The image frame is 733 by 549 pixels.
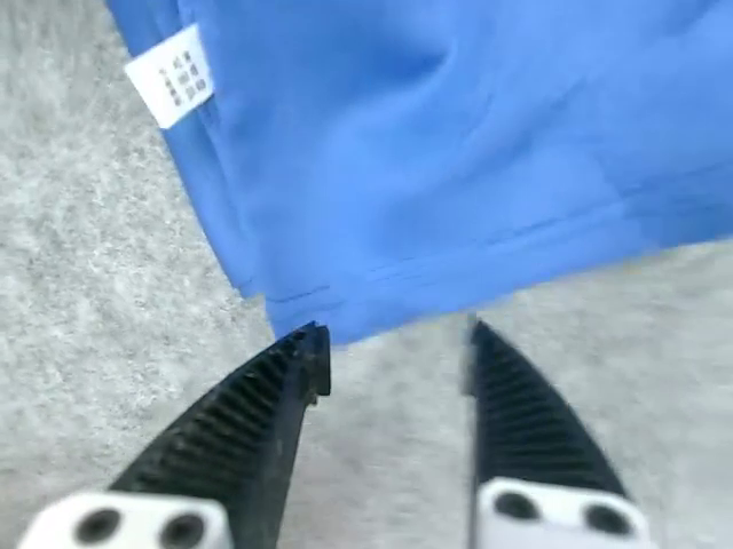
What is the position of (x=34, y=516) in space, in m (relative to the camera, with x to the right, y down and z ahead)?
(-0.146, 0.112, 0.233)

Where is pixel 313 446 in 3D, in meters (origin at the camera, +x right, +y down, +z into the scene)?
(-0.019, 0.073, 0.213)

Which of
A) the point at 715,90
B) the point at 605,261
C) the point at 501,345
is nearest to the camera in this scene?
the point at 501,345

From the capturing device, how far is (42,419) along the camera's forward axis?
0.681ft

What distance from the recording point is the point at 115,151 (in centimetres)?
16.0

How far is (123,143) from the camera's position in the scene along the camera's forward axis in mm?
158

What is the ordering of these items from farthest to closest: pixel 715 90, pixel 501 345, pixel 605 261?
pixel 605 261 → pixel 715 90 → pixel 501 345

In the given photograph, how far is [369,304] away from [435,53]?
0.270ft

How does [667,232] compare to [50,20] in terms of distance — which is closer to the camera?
[50,20]

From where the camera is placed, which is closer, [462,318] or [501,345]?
[501,345]

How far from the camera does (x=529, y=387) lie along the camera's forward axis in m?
0.11

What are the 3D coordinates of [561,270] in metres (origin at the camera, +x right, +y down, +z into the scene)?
(0.068, 0.001, 0.177)

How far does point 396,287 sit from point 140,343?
0.10 metres

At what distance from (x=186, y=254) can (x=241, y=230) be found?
0.074 feet

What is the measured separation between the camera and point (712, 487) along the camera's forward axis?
227 millimetres

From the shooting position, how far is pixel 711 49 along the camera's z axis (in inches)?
5.76

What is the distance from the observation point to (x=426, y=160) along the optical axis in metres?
0.16

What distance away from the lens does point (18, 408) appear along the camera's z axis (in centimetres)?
20.5

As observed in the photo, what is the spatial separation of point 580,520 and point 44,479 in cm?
23.0

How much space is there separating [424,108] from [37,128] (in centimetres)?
11.6

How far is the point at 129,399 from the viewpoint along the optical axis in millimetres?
203

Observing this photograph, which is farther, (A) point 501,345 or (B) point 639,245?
(B) point 639,245

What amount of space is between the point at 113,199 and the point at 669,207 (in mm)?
177
